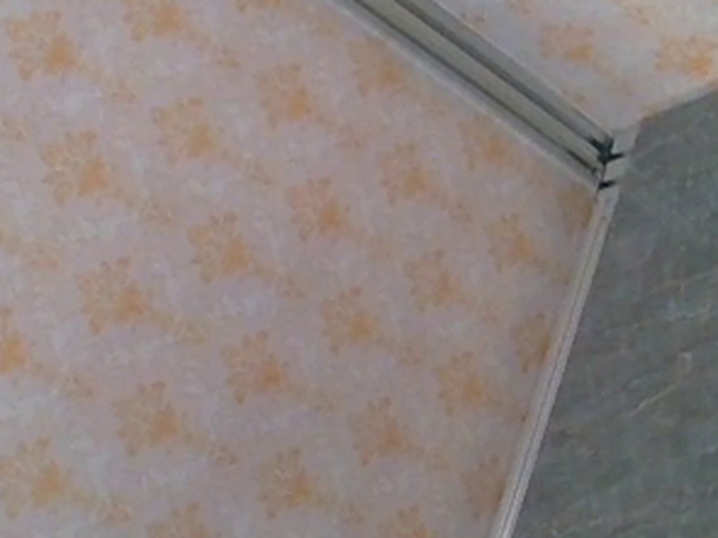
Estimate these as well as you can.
The z-distance from the camera to the point at column 534, row 20 is 32 inches.
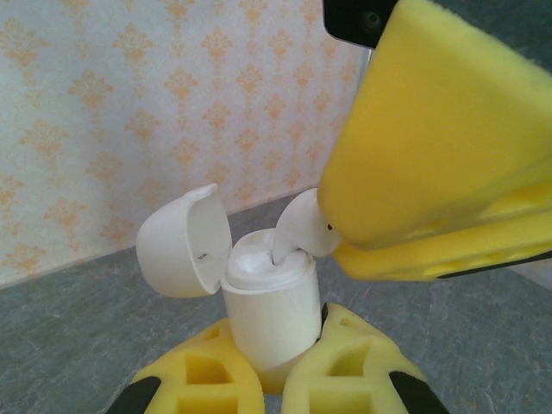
The z-distance from the camera to the point at column 133, row 14 is 19 inches.
